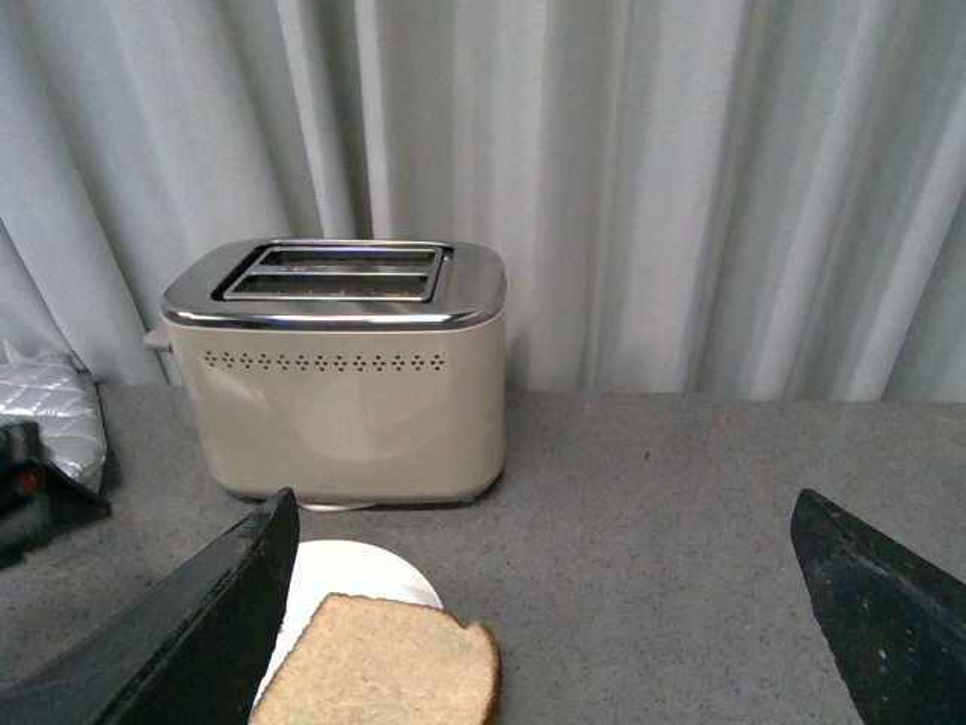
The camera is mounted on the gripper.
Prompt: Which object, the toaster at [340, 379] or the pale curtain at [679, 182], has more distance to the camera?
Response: the pale curtain

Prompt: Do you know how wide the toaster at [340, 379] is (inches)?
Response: 9.2 inches

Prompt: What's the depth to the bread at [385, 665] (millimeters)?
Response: 356 millimeters

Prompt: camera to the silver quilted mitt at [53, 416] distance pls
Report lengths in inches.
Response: 22.0 inches

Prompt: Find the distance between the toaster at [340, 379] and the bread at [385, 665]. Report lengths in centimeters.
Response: 18.7 centimeters

